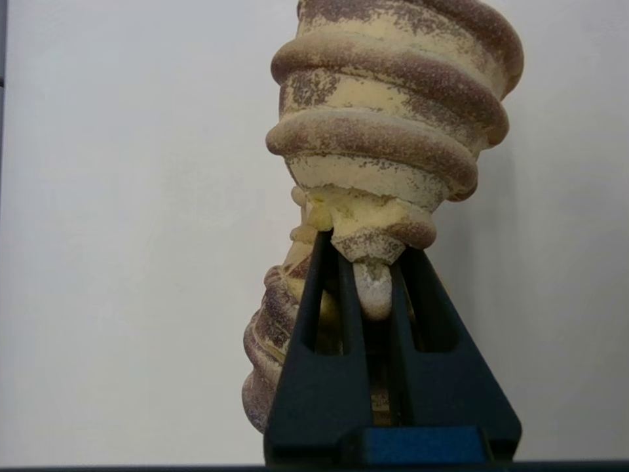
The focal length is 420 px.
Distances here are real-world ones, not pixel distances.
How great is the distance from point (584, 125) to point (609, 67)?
0.94 inches

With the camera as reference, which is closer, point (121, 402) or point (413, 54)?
point (413, 54)

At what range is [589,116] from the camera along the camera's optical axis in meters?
0.158

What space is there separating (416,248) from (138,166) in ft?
0.637

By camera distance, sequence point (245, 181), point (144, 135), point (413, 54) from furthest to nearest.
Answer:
1. point (144, 135)
2. point (245, 181)
3. point (413, 54)

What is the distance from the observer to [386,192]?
9.0 cm

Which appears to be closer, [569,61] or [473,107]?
[473,107]

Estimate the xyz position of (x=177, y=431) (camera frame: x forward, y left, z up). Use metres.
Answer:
(0.218, 0.070, -0.100)

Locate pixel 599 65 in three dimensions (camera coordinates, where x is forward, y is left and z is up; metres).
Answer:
(0.158, -0.110, 0.066)

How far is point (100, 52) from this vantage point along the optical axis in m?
0.261

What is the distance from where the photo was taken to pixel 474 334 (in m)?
0.167

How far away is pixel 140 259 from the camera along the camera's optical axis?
0.236 m

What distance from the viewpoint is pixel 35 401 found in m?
0.258

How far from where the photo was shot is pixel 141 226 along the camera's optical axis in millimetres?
238

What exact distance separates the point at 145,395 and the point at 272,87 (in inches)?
6.87

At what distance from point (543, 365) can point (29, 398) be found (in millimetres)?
284

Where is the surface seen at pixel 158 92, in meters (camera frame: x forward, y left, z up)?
(0.240, 0.087, 0.080)

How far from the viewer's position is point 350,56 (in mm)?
87

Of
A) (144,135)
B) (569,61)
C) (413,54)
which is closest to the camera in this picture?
(413,54)

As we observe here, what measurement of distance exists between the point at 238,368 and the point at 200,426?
0.122 ft

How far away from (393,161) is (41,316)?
10.22 inches

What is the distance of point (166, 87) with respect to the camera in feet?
0.783

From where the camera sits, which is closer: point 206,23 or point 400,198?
point 400,198
